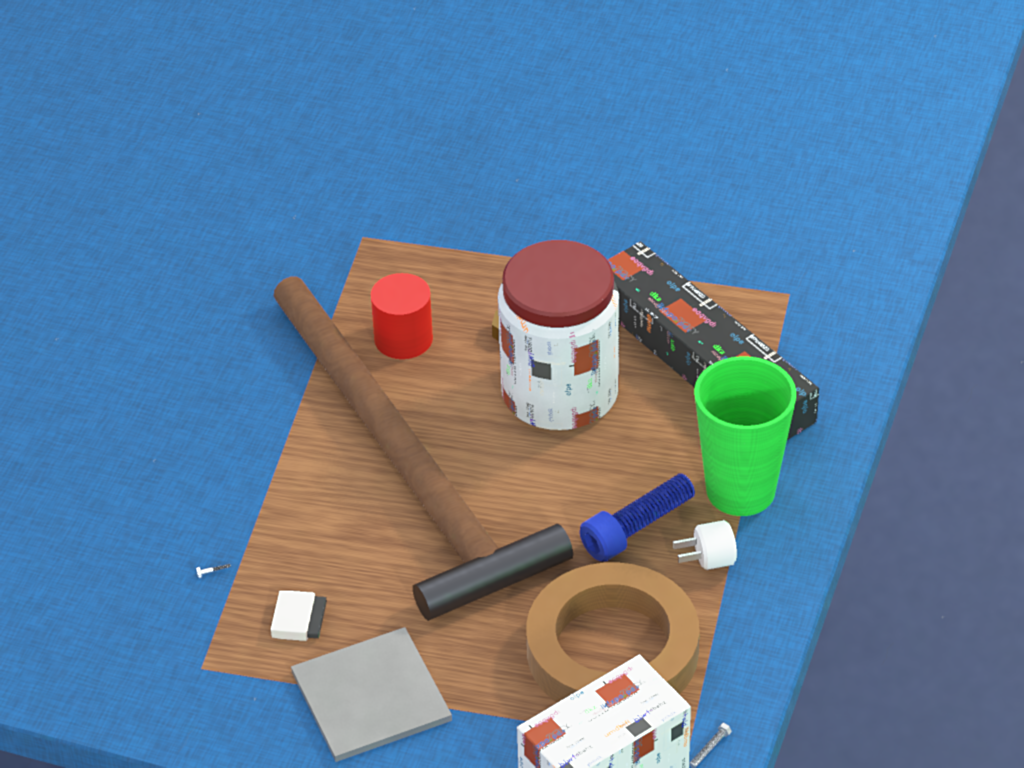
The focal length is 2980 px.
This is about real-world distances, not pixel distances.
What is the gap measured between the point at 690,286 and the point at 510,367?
16.3cm

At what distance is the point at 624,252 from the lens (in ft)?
7.24

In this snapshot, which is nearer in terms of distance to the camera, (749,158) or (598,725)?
(598,725)

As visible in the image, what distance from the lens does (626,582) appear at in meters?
2.00

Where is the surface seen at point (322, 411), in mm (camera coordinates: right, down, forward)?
(-137, 20, 2148)

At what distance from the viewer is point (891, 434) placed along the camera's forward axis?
10.093 feet

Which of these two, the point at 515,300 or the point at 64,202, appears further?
the point at 64,202

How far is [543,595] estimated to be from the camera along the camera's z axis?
6.528 feet

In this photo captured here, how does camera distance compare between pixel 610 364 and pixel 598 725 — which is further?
pixel 610 364

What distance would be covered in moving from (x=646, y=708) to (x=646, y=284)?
43.6 cm

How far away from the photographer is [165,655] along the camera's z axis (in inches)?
78.44

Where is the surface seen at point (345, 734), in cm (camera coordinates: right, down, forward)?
(-10.8, 22.8, 193.4)

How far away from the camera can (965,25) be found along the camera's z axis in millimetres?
2441

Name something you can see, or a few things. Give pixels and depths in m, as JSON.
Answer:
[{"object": "plug", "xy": [710, 545], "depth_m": 2.015}]

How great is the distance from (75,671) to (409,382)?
0.34 m

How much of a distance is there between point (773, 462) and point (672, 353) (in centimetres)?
16.0

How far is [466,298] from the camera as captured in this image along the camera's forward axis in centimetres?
222.7

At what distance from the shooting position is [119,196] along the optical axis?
7.602 ft
